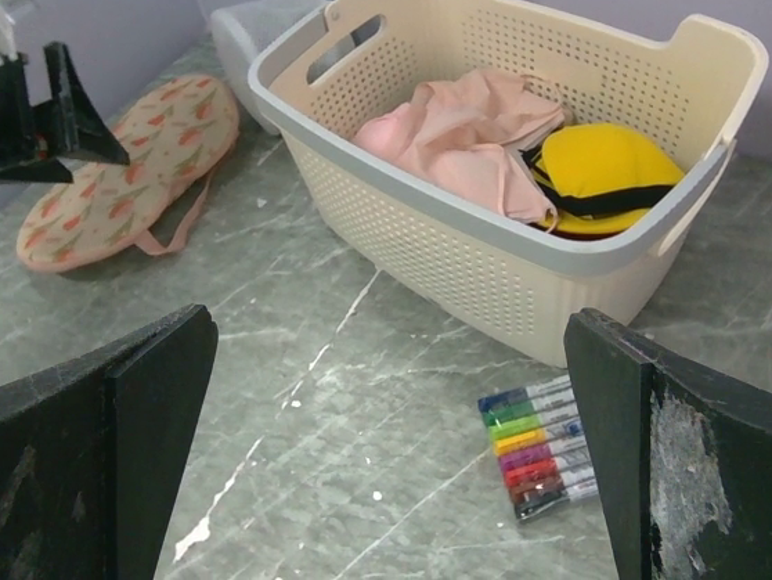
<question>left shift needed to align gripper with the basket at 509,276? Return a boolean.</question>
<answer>False</answer>
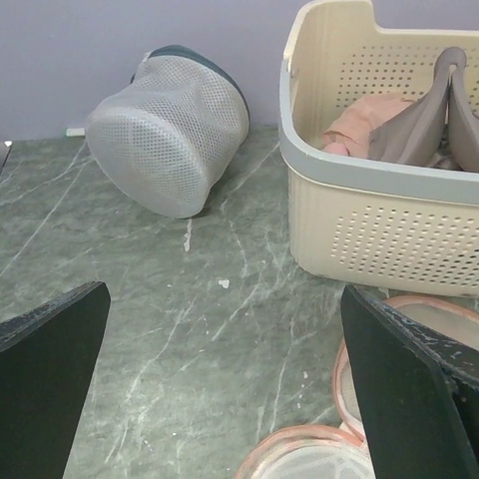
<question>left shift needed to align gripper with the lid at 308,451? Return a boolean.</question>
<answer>False</answer>
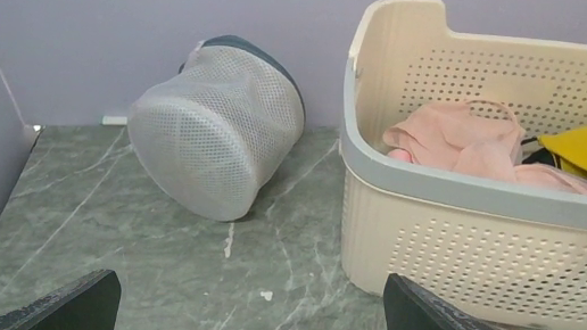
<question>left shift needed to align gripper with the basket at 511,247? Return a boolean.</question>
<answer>False</answer>
